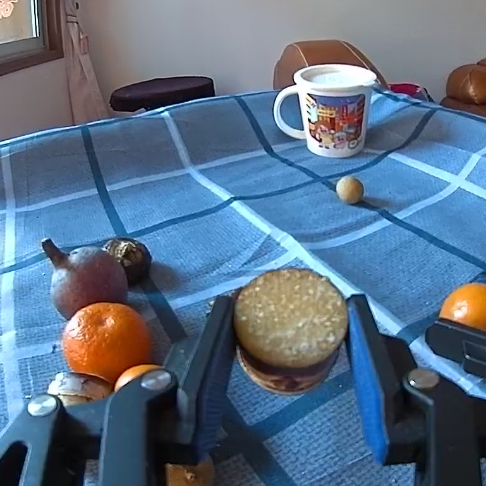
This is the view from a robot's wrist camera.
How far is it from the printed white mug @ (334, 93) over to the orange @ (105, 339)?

34.6 centimeters

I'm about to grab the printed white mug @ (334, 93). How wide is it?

11.7 centimeters

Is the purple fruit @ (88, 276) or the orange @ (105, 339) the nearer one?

the orange

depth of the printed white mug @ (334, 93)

41.7 centimeters

